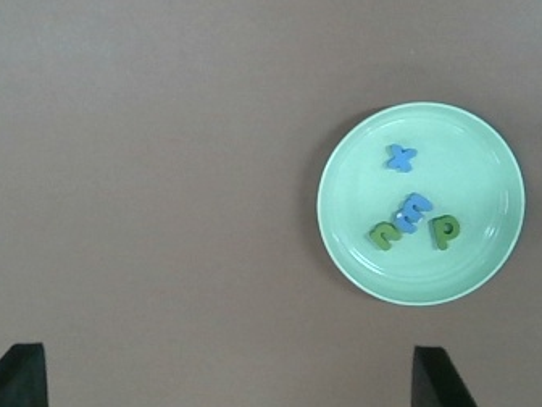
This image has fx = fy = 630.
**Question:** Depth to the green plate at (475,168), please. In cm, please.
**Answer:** 61.9 centimeters.

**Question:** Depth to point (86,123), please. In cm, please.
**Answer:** 62.1 centimeters.

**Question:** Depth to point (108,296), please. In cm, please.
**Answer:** 65.9 centimeters.

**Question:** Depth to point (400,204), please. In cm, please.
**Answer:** 62.8 centimeters.

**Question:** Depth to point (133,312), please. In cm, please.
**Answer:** 66.2 centimeters.

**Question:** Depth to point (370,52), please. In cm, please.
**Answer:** 60.3 centimeters.

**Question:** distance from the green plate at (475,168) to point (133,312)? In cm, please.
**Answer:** 37.8 centimeters.

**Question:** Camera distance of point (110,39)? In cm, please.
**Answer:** 60.4 centimeters.

